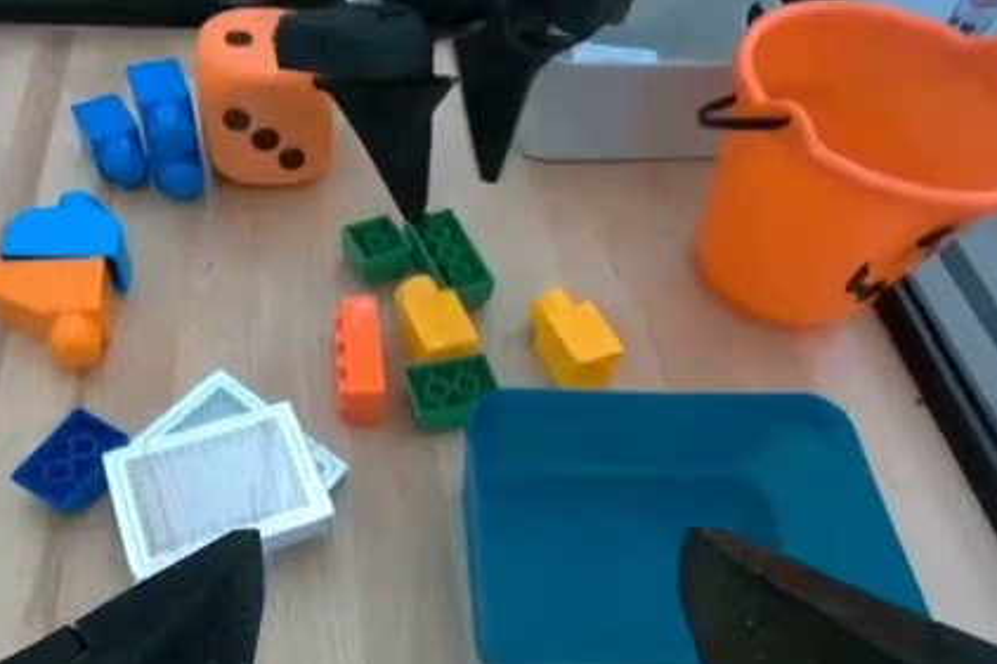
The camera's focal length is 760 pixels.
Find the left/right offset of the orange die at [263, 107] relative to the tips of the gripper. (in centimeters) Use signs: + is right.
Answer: -8.9
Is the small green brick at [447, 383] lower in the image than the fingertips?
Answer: no
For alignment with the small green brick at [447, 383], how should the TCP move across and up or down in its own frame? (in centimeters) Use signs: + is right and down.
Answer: (1.7, 6.7)
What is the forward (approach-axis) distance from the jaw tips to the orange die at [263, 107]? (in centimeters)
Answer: 39.2
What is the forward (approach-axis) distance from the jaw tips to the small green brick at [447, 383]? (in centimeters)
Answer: 29.9
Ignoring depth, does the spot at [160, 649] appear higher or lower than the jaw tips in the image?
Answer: lower
